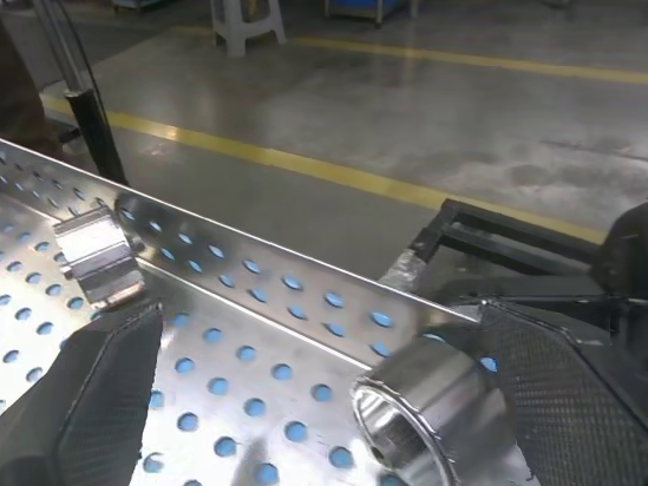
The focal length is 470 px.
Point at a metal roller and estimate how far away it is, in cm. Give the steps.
Pixel: (433, 422)
Endpoints: (386, 361), (480, 477)
Size in pixels = √((480 - 386)² + (477 - 361)²) = 149 px
True size ≈ 3.8 cm
Depth = focal length · true size / size in pixels = 470 · 3.8 / 149 = 12.0 cm
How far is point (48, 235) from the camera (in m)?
0.23
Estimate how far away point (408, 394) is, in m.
0.12
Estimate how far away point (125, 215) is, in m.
0.20
